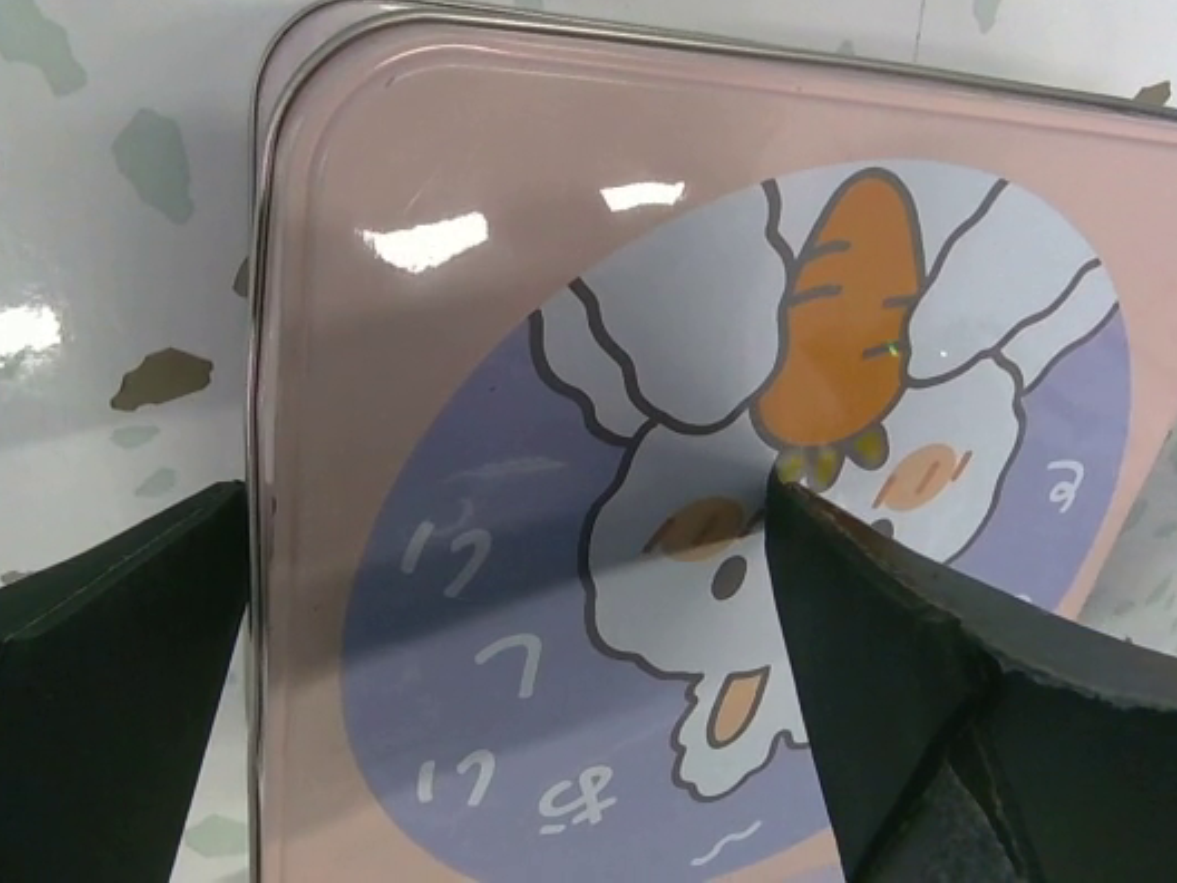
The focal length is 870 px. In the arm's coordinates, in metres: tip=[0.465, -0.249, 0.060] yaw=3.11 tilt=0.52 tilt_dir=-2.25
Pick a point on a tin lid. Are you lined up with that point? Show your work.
Tin lid: at (589, 275)
Spot straight below the gripper: (508, 498)
Error right in the image ≈ 0.007 m
Error up in the image ≈ 0.045 m
Image right, in the arm's axes = (cos(yaw), sin(yaw)) = (cos(3.11), sin(3.11)) = (-1.000, 0.032)
Image up, in the arm's axes = (-sin(yaw), cos(yaw)) = (-0.032, -1.000)
Move = error right × image right + error up × image up = 0.007 × (-1.000, 0.032) + 0.045 × (-0.032, -1.000) = (-0.008, -0.045) m
Goal = tip + move = (0.465, -0.249) + (-0.008, -0.045) = (0.457, -0.294) m
Length of the move = √((-0.008)² + (-0.045)²) = 0.046 m
Lined up (within 0.02 m)? 0.046 ≥ 0.02, so no
